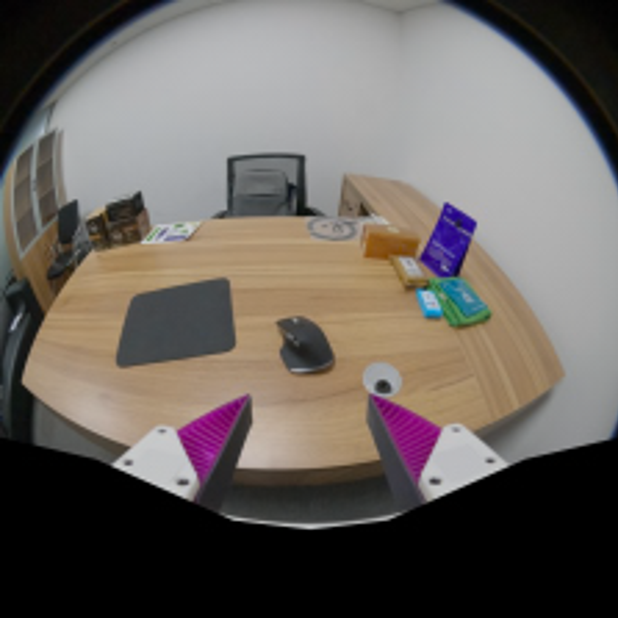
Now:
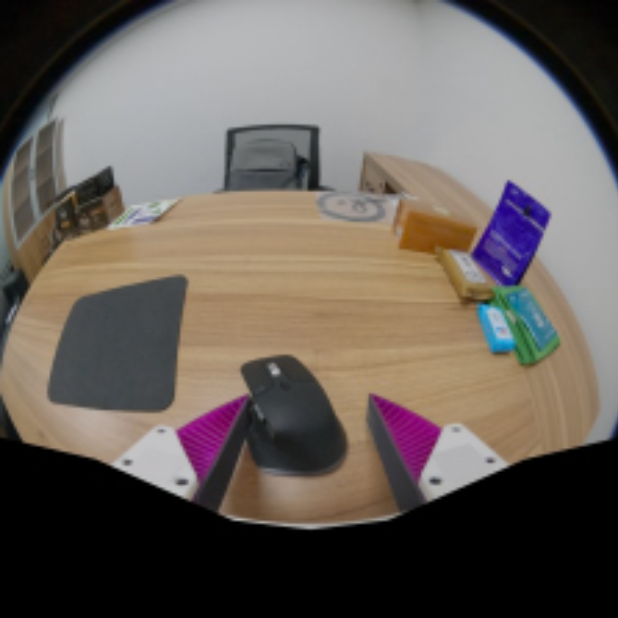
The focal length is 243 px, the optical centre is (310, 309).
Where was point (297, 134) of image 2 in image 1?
[287, 162]
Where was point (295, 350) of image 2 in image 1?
[304, 313]
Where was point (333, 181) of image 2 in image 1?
[317, 202]
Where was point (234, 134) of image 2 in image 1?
[233, 162]
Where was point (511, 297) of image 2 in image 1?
[444, 284]
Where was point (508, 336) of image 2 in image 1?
[436, 307]
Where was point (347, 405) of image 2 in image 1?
[333, 340]
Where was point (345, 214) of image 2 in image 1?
[327, 235]
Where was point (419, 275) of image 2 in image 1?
[376, 274]
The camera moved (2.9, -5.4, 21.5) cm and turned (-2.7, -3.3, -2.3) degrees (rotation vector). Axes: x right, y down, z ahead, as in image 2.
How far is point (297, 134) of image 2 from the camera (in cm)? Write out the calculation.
Match in image 1: (287, 162)
Lens distortion: too large to triangulate
Estimated depth ≈ 88.1 cm
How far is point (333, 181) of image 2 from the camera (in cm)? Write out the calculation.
Match in image 1: (317, 202)
Lens distortion: too large to triangulate
Estimated depth ≈ 154.0 cm
